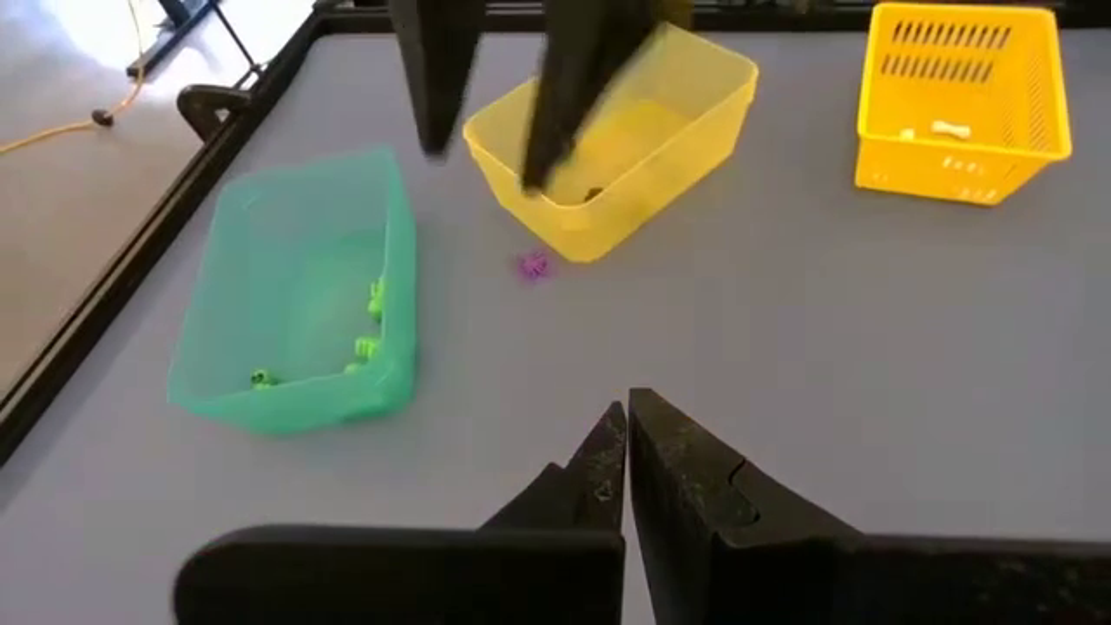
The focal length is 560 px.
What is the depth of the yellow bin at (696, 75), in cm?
41.0
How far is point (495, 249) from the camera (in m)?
0.417
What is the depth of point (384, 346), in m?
0.318
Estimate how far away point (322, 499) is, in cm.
33.1
